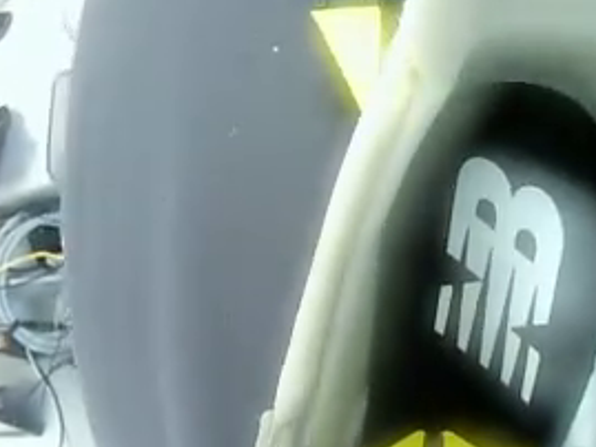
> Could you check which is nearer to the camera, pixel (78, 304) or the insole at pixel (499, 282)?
the insole at pixel (499, 282)
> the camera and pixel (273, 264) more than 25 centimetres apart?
nope
